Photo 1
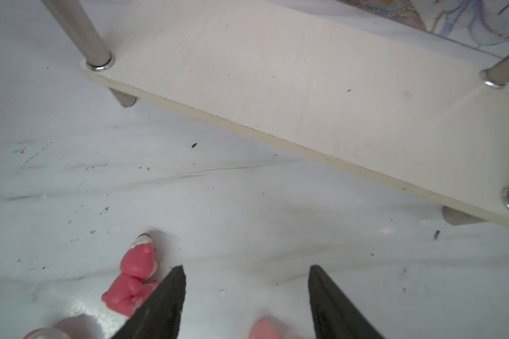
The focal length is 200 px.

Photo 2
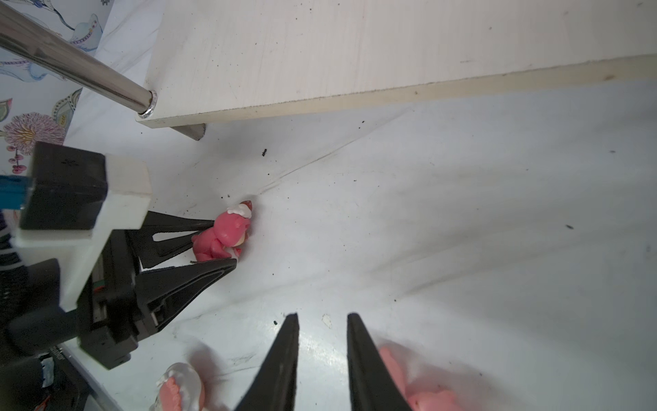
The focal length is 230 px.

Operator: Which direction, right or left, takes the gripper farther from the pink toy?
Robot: right
